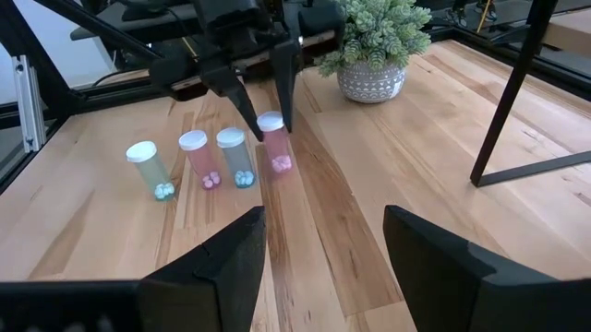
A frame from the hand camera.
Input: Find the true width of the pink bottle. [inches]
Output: 1.0
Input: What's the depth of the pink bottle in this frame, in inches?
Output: 12.2
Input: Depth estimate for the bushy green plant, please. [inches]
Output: 13.4
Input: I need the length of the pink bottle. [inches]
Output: 2.6
